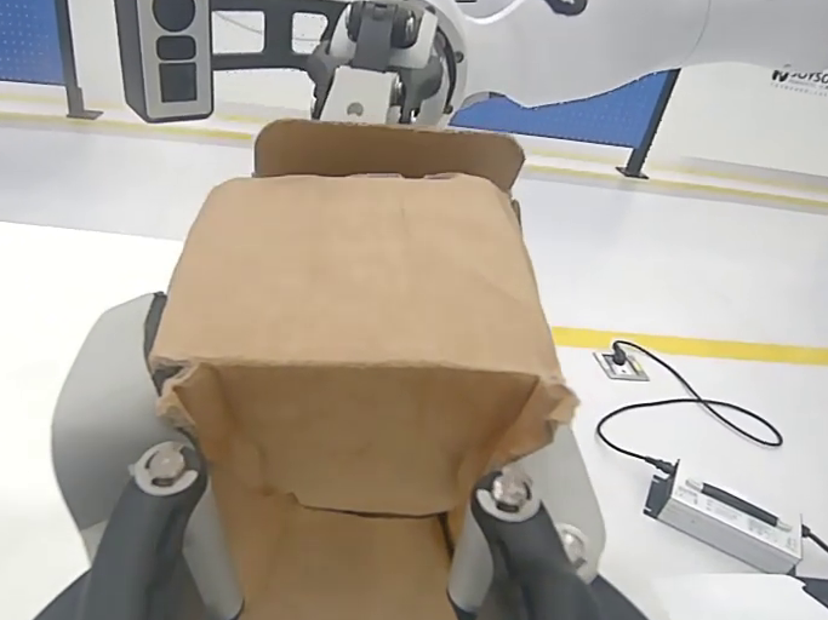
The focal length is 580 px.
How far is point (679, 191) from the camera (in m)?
2.876
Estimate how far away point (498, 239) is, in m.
0.116
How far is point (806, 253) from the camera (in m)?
2.403
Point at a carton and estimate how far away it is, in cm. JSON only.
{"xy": [353, 349], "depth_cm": 9.6}
